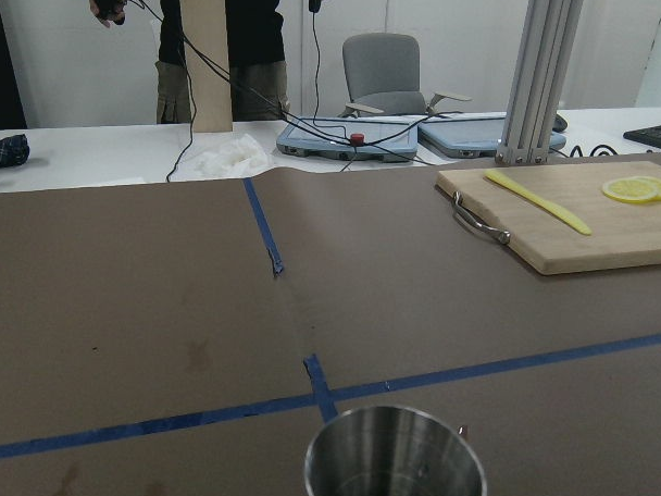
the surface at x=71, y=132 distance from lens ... 117.7 centimetres.
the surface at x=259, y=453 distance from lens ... 28.0 centimetres.
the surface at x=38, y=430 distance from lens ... 28.8 centimetres.
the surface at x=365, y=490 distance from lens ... 16.1 centimetres.
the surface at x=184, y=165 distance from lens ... 99.1 centimetres.
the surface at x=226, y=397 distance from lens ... 31.6 centimetres.
